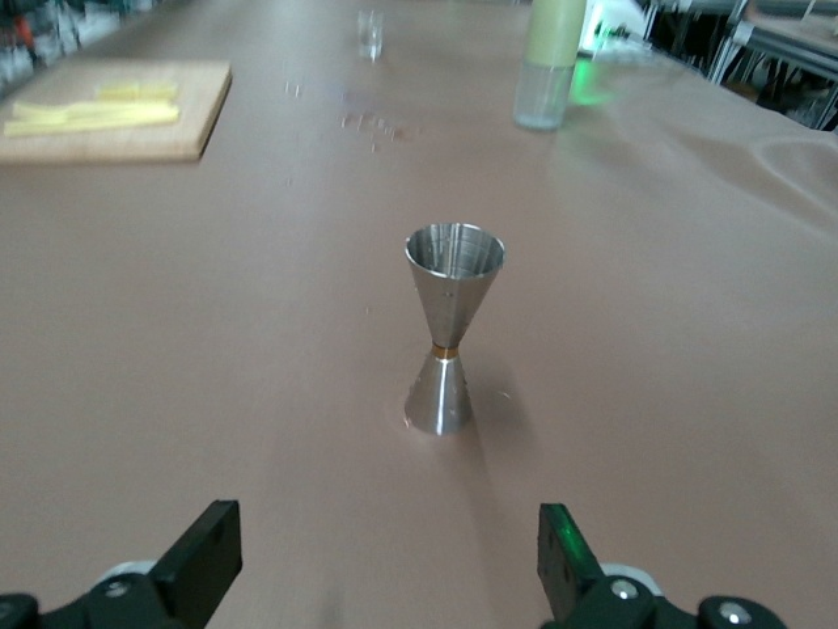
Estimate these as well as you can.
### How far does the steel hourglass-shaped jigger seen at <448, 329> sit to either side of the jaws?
Roughly 22 mm to the right.

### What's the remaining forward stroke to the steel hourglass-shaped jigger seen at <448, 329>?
Looks like 93 mm.

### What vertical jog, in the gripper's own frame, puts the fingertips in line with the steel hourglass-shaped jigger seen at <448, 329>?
Just 49 mm up.

